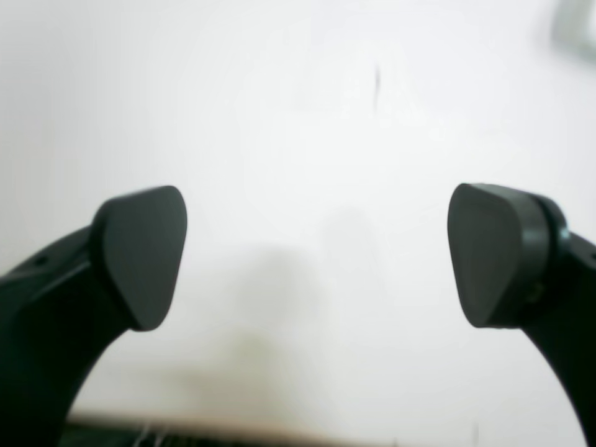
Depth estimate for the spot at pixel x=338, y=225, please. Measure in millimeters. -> Roughly 182 mm.
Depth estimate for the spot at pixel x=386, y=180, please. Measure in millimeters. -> Roughly 182 mm.
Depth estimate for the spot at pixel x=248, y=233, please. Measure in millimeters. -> Roughly 194 mm.
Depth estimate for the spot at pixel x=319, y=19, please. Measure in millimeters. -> Roughly 227 mm.
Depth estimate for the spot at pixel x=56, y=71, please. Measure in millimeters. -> Roughly 284 mm.
